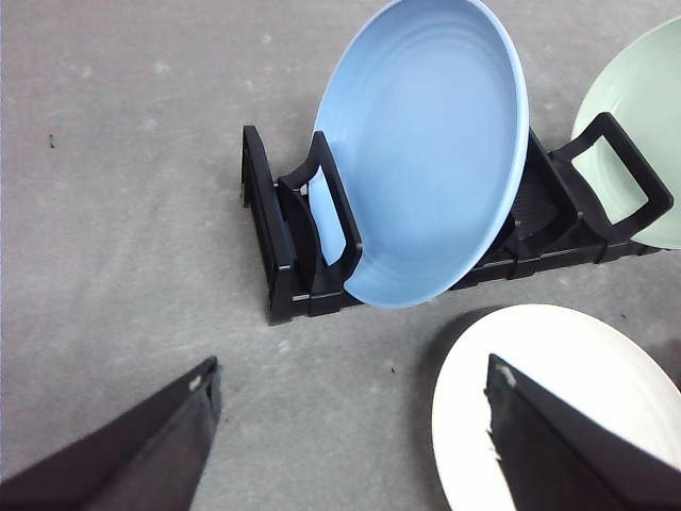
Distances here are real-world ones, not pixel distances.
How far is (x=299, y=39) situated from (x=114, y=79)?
0.20 m

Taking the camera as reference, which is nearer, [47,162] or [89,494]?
[89,494]

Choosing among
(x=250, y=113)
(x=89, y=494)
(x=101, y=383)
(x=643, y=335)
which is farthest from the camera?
(x=250, y=113)

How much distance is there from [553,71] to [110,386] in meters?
0.57

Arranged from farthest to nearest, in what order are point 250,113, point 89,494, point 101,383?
point 250,113
point 101,383
point 89,494

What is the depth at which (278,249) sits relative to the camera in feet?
0.96

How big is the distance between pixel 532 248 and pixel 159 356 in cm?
29.8

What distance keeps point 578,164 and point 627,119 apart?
58 millimetres

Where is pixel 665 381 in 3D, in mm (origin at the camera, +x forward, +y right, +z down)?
(366, 234, 96)

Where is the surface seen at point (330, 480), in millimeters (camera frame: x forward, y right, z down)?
(304, -15, 142)

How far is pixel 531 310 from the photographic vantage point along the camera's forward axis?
371mm

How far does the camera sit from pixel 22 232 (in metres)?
0.35

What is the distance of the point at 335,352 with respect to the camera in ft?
1.15

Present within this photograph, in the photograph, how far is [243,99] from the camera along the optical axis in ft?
1.53

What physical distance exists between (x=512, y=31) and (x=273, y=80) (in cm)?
32.6

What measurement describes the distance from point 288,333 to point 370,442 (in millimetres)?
93

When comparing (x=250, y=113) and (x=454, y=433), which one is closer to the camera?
(x=454, y=433)

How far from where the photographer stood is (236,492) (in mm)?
290

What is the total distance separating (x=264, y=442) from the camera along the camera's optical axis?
30.8cm

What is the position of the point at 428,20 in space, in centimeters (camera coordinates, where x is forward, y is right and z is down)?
(31.4, 4.8, -15.1)

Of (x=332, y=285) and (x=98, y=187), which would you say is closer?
(x=332, y=285)

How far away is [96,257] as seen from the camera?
0.35 metres

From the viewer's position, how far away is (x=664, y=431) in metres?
0.36
